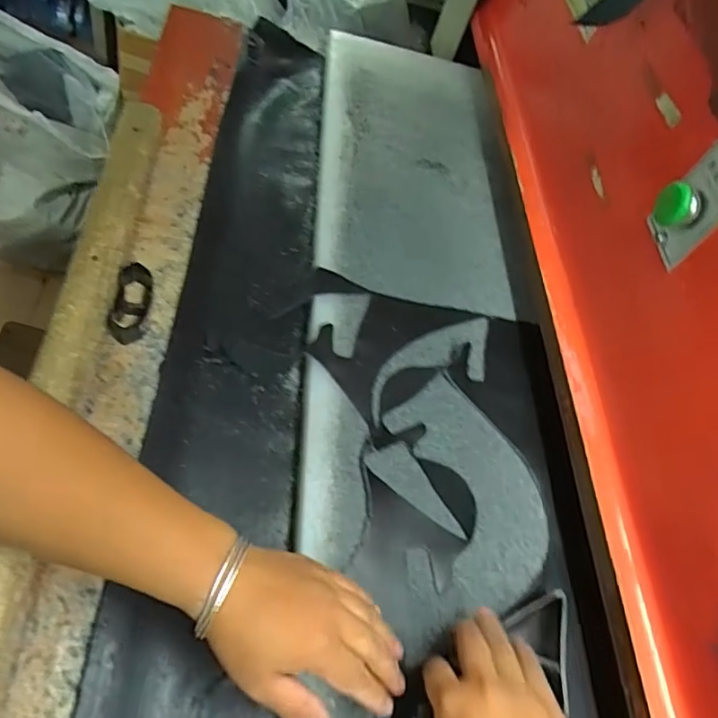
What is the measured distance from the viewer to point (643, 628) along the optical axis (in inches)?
16.98

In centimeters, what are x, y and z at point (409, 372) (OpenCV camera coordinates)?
(5.3, 1.4, 58.7)

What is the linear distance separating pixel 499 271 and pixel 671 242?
10.02 inches

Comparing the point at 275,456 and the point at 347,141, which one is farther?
the point at 347,141

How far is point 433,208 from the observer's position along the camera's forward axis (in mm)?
720

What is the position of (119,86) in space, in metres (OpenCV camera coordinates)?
(-0.603, -0.687, 1.427)

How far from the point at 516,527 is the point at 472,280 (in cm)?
29.9

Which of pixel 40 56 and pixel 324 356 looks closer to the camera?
pixel 324 356

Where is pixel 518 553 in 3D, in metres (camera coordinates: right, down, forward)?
(0.144, 0.175, 0.510)

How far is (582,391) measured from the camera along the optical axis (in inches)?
21.24

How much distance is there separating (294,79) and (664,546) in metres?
0.732

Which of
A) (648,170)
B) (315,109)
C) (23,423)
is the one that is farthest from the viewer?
(315,109)

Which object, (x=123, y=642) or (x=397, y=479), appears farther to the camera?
(x=397, y=479)

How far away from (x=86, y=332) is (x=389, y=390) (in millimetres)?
284

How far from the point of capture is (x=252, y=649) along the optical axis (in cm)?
34.9

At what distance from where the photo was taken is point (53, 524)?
1.107ft

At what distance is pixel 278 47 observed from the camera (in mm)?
806

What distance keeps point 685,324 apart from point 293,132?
0.542 metres

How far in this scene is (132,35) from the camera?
4.193ft

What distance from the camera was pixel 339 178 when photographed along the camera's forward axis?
0.705 metres

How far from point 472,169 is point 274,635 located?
63.7 cm

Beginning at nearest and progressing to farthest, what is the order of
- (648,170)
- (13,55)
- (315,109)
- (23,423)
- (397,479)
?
1. (23,423)
2. (397,479)
3. (648,170)
4. (315,109)
5. (13,55)

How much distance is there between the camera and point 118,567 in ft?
1.130
